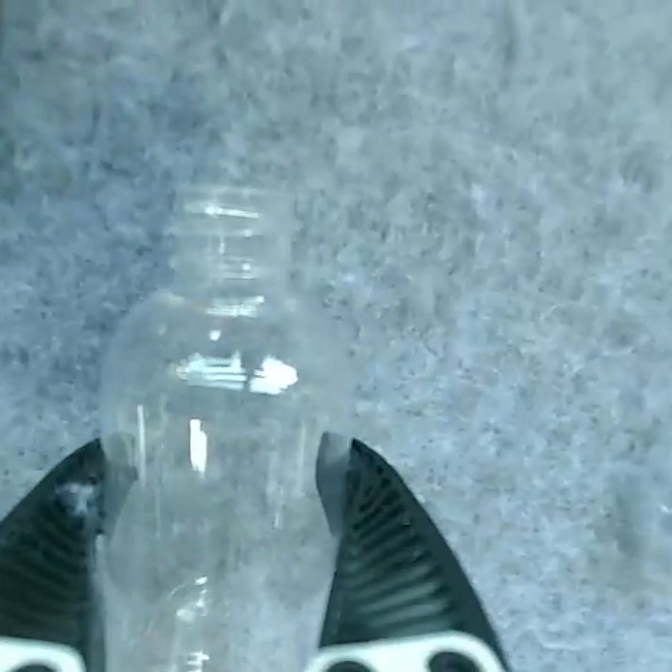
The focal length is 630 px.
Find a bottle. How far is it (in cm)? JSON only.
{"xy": [224, 377], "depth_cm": 12.7}
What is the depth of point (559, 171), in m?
0.134
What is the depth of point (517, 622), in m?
0.155
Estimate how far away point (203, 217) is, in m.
0.128
